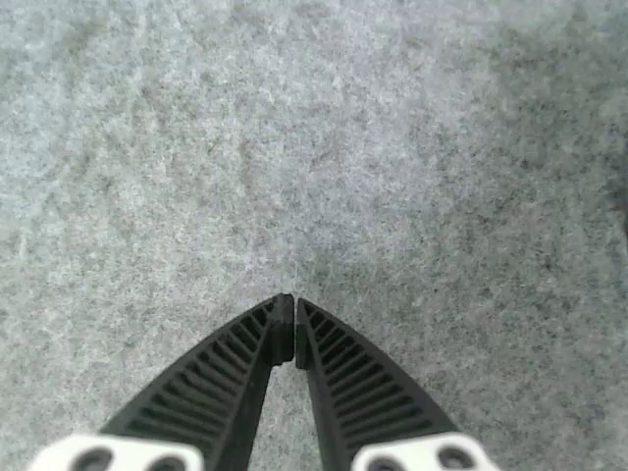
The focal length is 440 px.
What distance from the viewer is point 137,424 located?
0.078 meters

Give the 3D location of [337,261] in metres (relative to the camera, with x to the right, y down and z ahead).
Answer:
(0.004, 0.008, 0.139)

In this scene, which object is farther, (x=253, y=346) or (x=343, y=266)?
(x=343, y=266)

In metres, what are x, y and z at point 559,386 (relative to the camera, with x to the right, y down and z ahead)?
(0.070, 0.044, 0.131)

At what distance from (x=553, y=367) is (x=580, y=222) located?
45mm

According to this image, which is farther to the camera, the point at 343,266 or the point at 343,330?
the point at 343,266

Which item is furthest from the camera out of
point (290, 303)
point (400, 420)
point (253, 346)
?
point (290, 303)

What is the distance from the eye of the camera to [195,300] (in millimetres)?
140

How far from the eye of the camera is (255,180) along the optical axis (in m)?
0.143

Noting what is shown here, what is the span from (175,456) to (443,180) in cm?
10.7

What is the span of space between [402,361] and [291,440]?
0.135ft

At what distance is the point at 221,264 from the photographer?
0.141m

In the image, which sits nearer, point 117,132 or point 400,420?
point 400,420

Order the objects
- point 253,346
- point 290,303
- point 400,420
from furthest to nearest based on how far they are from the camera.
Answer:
point 290,303, point 253,346, point 400,420

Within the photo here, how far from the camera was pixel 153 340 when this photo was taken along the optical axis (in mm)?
140

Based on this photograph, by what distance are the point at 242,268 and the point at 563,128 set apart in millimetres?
110

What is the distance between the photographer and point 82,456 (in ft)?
0.221

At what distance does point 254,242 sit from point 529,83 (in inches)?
3.97

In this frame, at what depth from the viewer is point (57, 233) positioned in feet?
0.477

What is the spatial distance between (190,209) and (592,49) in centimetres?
13.8

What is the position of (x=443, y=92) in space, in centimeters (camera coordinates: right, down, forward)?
(3.8, -4.6, 14.3)

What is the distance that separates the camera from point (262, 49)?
14.8 cm

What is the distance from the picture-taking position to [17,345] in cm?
14.2
